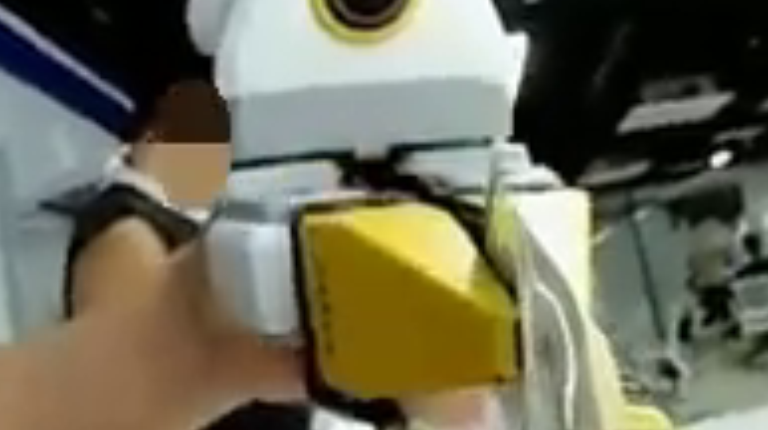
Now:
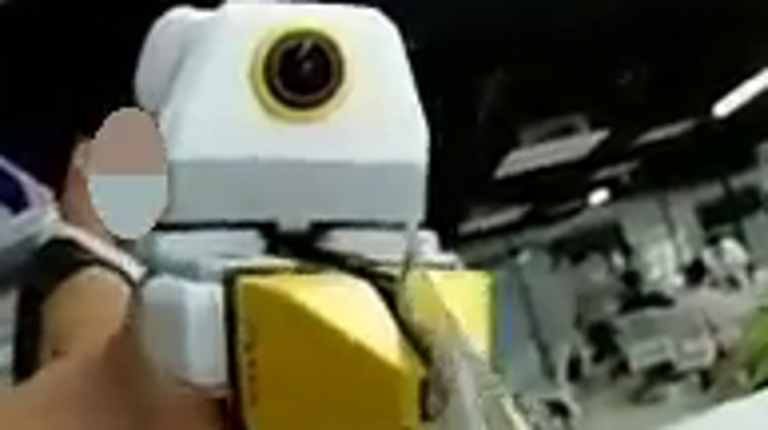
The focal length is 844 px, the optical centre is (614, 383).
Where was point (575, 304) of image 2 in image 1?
[689, 264]
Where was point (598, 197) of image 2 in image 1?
[720, 159]
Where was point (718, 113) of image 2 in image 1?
out of view
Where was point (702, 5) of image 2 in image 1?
out of view
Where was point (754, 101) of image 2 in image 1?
out of view
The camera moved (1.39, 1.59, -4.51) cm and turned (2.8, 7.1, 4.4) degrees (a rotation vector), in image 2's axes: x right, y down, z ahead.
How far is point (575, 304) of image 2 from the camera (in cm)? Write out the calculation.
In image 1: (689, 264)
Lens distortion: small
Without the rotation = (689, 264) rotated by (-2.8, -7.1, -4.4) degrees = (576, 305)
Shift in x = 576 − 575 = 1 px, too small to triangulate
Depth ≈ 575.7 cm
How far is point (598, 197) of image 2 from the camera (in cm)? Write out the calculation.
In image 1: (720, 159)
Lens distortion: small
Without the rotation = (720, 159) rotated by (-2.8, -7.1, -4.4) degrees = (599, 201)
Shift in y = 201 − 197 = 4 px, too small to triangulate
Depth ≈ 563.5 cm
